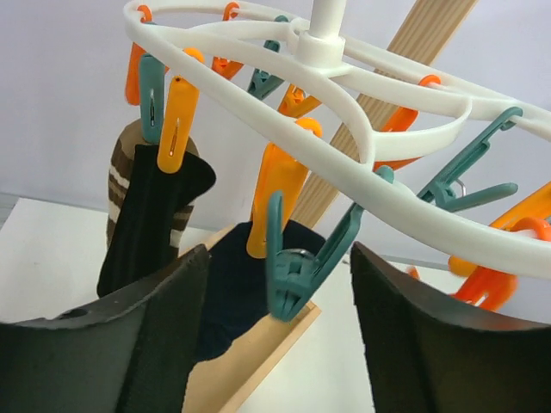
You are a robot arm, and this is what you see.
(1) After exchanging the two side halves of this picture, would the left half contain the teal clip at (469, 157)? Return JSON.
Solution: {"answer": "yes"}
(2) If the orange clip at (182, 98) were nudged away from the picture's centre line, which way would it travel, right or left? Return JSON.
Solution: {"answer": "left"}
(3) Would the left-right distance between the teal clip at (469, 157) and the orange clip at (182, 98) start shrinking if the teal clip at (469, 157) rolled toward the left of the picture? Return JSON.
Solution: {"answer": "yes"}
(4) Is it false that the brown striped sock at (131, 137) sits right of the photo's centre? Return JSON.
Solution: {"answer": "yes"}
